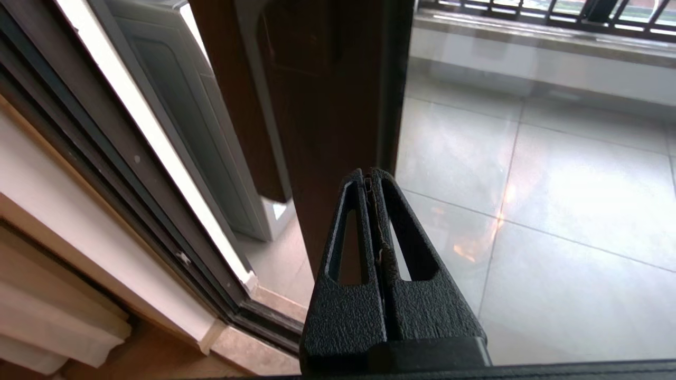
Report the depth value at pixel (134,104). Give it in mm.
Approx. 501mm
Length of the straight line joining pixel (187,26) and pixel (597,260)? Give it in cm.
Approx. 141.4cm
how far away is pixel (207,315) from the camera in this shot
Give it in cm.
Approx. 96.3cm
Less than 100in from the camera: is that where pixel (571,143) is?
Yes
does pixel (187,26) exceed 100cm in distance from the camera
No
